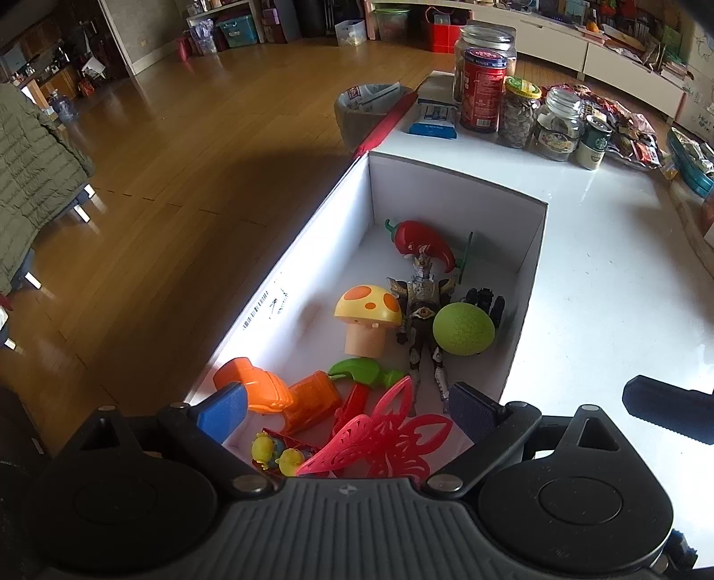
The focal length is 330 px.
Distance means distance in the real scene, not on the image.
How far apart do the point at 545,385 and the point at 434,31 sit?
2.05 m

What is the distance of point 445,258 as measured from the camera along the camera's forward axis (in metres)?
0.36

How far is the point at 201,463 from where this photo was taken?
0.06 m

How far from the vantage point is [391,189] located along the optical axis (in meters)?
0.36

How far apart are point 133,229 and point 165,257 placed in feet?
0.91

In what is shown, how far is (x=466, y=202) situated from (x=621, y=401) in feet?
0.95

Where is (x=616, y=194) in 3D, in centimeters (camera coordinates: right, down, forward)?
(47.9, -20.6, 42.6)

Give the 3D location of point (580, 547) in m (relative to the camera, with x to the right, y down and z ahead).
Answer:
(0.039, 0.040, 0.035)

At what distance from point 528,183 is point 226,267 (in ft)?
2.36

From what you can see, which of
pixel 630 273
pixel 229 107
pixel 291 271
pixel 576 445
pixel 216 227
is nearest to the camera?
pixel 576 445

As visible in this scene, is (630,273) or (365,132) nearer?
(630,273)

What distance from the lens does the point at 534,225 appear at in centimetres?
28.8

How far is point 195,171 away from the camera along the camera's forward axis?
1.10 metres

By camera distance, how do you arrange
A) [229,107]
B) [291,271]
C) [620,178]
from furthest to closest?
[229,107]
[620,178]
[291,271]

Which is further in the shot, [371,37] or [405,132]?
[371,37]

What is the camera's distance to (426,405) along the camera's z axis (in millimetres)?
307

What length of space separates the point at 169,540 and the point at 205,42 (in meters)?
3.54

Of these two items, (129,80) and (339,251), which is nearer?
(339,251)

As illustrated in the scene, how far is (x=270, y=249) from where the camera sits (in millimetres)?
831

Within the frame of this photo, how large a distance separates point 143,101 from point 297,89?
153.6 centimetres

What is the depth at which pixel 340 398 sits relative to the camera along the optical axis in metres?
0.31

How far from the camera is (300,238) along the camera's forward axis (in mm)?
283

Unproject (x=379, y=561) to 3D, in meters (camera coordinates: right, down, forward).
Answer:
(0.005, 0.039, 0.041)
